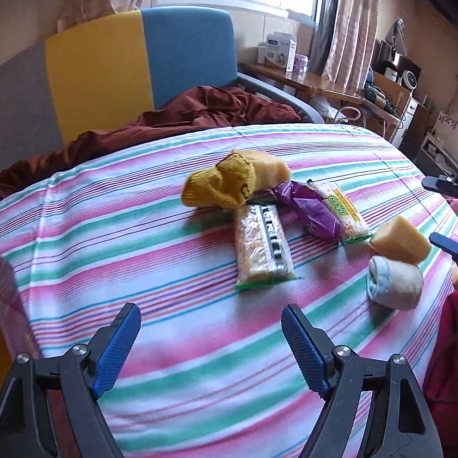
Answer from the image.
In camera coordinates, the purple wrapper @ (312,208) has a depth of 20.4 centimeters.
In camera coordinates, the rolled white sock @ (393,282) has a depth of 15.3 centimeters.
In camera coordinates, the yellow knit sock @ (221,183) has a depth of 20.9 centimeters.
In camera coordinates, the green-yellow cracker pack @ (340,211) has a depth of 22.8 centimeters.
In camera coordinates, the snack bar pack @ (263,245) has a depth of 19.2 centimeters.
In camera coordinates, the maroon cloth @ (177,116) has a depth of 42.7 centimeters.
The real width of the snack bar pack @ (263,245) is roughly 5.0 centimeters.
